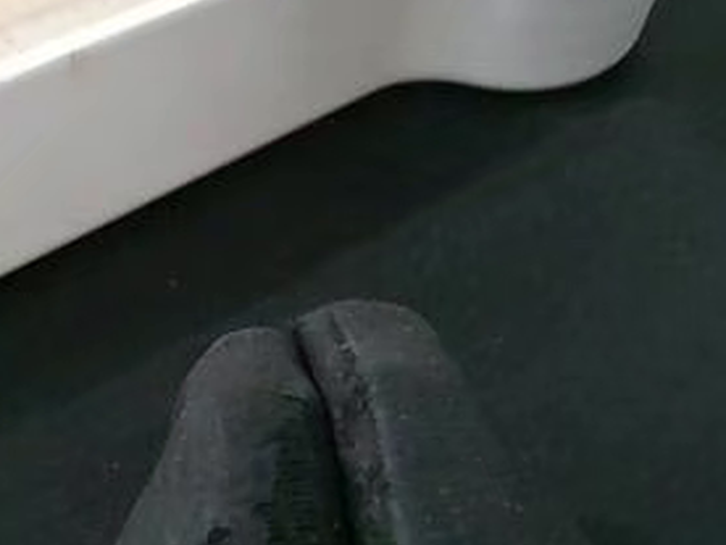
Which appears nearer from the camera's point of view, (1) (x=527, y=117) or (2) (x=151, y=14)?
(2) (x=151, y=14)

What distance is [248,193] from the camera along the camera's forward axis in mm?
204

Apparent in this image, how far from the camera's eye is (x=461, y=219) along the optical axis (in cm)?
20.5

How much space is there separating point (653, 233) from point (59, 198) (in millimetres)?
109

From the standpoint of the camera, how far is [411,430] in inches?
2.82

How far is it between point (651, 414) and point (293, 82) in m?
0.083

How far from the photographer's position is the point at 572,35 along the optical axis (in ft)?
0.702

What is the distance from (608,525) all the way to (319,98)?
0.295 ft

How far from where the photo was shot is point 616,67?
237mm

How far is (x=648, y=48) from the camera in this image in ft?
0.798

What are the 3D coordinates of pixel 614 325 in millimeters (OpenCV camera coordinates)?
(43, 9, 193)

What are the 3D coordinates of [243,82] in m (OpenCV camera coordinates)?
(-0.021, -0.032, 0.182)

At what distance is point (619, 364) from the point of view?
0.616 feet

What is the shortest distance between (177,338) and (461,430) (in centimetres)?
11.7

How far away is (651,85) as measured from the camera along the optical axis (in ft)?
0.770

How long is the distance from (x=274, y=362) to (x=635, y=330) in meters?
0.124

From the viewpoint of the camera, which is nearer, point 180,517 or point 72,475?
point 180,517

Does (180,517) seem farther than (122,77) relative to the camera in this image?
No

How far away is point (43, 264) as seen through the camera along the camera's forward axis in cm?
18.9

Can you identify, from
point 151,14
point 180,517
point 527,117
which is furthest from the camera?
point 527,117

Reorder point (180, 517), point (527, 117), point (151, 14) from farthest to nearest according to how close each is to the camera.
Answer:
point (527, 117) > point (151, 14) > point (180, 517)

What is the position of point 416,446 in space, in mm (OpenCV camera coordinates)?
(3, 11, 70)
